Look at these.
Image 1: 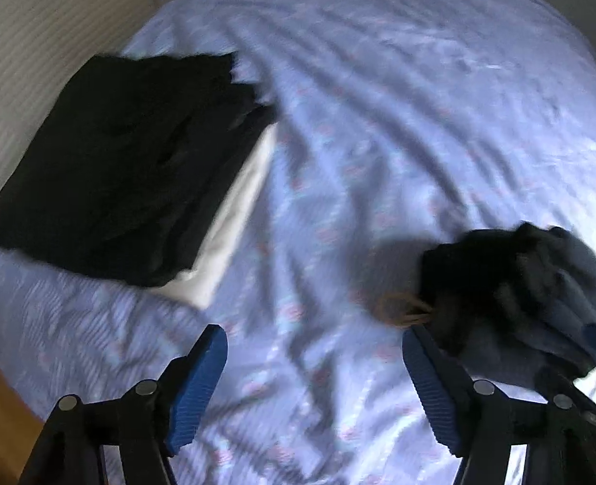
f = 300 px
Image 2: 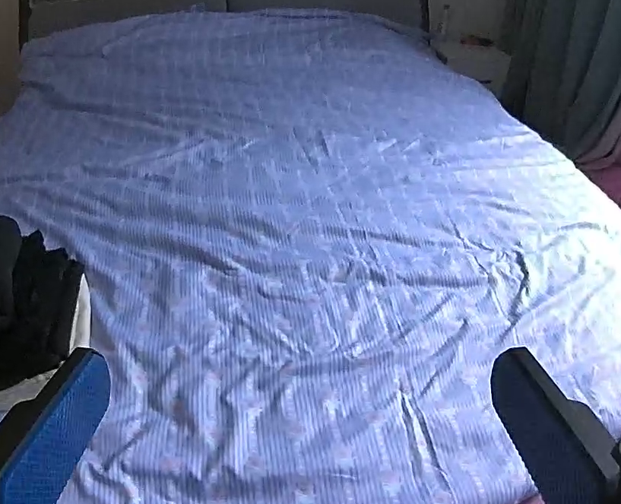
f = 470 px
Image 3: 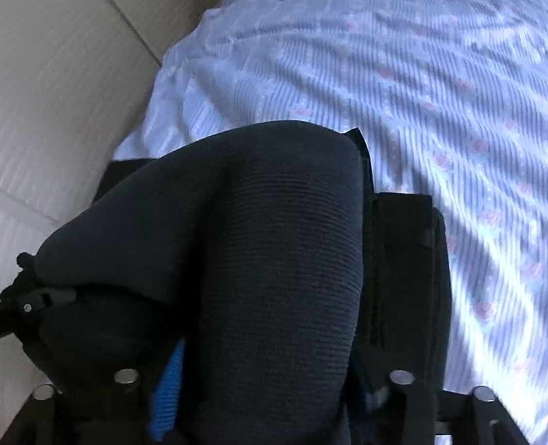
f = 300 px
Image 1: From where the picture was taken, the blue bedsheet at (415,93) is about 37.3 centimetres away.
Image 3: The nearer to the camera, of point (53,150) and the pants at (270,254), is the pants at (270,254).
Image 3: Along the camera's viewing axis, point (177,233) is 11.3 centimetres out.
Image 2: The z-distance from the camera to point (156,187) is 90.8 centimetres.
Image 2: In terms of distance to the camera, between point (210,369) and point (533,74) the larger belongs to point (533,74).
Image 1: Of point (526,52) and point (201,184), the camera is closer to point (201,184).
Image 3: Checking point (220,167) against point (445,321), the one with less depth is point (220,167).
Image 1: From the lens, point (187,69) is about 26.8 centimetres away.
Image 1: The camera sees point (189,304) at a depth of 27.0 centimetres.
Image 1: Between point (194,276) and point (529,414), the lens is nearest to point (529,414).
